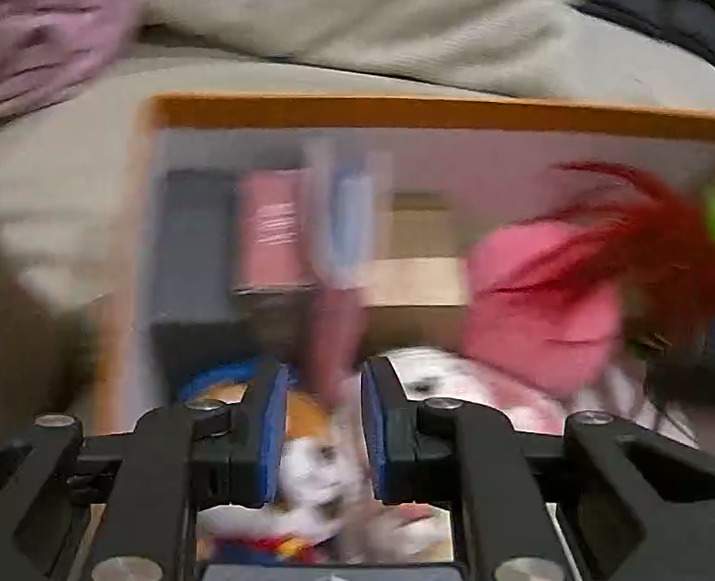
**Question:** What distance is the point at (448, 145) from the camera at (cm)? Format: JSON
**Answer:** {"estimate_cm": 27.6}

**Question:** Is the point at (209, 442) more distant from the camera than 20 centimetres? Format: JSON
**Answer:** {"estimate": false}

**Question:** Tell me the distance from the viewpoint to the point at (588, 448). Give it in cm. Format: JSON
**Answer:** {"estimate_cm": 8.9}

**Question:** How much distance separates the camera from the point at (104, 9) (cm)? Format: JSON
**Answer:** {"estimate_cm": 38.8}

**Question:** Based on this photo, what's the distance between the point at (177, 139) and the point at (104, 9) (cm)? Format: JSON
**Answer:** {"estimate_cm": 19.9}

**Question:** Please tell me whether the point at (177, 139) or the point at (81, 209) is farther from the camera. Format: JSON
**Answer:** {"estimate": "point at (81, 209)"}

